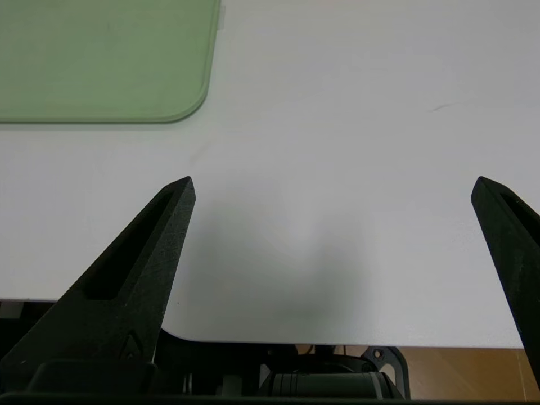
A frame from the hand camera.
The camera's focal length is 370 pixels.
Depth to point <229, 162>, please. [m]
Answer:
Somewhere near 0.29 m.
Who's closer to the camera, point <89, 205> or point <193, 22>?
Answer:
Point <89, 205>.
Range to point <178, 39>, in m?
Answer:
0.35 m or so.
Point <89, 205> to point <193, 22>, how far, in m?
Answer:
I get 0.19 m.
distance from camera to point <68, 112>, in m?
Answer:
Point <68, 112> sits about 0.33 m away.
